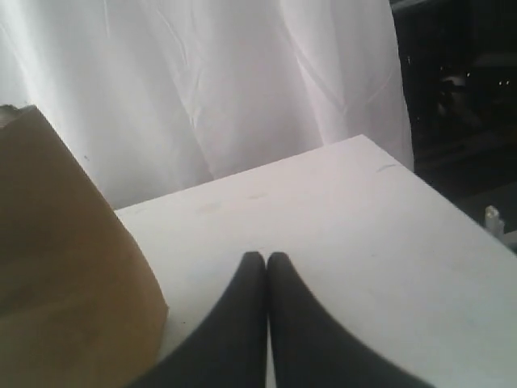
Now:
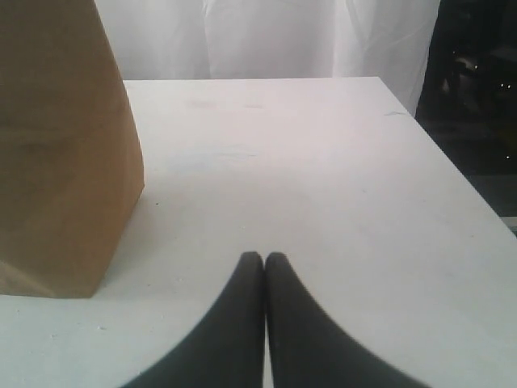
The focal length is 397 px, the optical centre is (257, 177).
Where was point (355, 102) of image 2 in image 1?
[347, 165]
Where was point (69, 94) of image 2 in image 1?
[81, 260]
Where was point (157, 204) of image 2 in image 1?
[183, 322]
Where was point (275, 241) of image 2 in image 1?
hidden
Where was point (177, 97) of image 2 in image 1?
[185, 207]
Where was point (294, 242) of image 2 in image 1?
hidden
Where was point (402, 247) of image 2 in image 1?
[421, 306]
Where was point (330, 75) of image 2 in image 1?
[319, 144]
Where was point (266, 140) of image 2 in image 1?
[273, 227]
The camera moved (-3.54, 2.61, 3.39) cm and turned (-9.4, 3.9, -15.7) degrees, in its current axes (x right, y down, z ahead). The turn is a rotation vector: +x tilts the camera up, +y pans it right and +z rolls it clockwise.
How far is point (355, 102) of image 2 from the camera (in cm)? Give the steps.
Match in image 1: (347, 165)
Lens distortion: small
Corrected for the turn = (347, 165) rotated by (9.4, -3.9, 15.7) degrees = (329, 122)
Shift in x = 329 − 355 = -26 px
Pixels from centre = 329 − 257 = 72 px
Depth = (focal length × move right − pixels from centre × move ahead) / shift = (397 × (-3.54) − 72 × 3.39) / (-26) = (-1405.38 − 244.08) / (-26) = -1649.46 / (-26) = 63.4 cm
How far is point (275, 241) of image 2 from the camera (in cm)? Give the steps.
Match in image 1: hidden, so can't triangulate
Depth ≈ 36.0 cm
